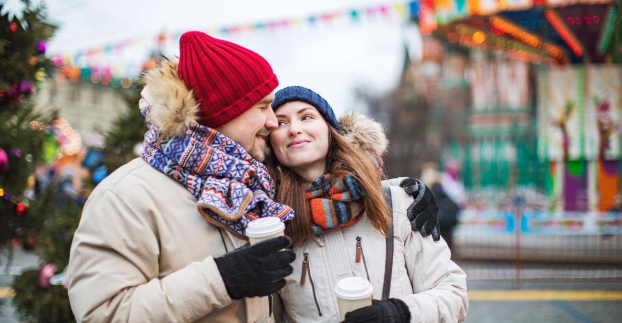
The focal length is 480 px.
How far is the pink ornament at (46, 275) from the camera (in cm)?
392.4
